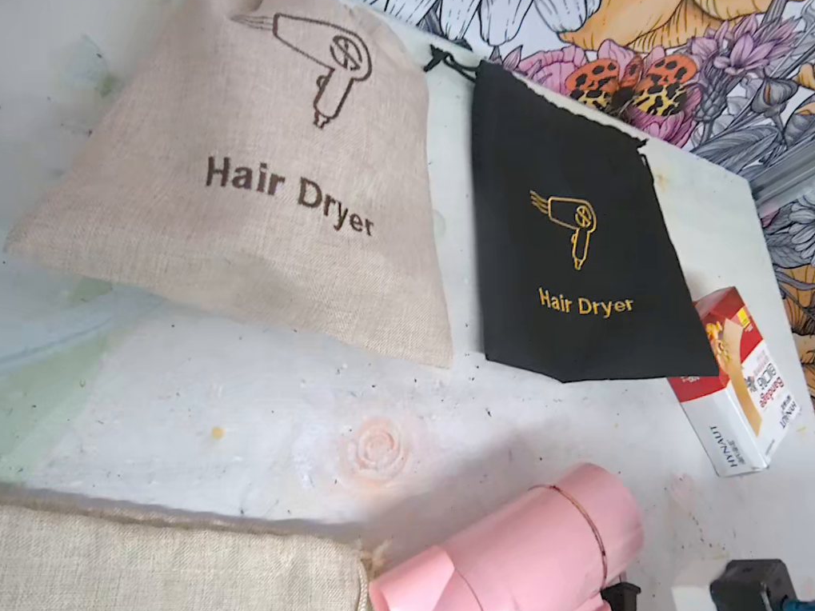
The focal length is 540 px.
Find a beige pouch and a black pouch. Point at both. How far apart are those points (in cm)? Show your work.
Beige pouch: at (239, 196), depth ≈ 23.6 cm
Black pouch: at (586, 296), depth ≈ 45.1 cm
Offset in the image plane ≈ 20.0 cm
Depth offset = 45.1 − 23.6 = 21.5 cm
Distance = √(offset in the image plane² + depth offset²) = √(20.0² + 21.5²) = 29.4 cm
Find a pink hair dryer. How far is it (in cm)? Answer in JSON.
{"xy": [469, 602], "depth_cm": 25.3}
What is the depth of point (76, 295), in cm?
25.3
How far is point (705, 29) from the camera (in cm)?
51.8
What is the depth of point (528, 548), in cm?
27.3
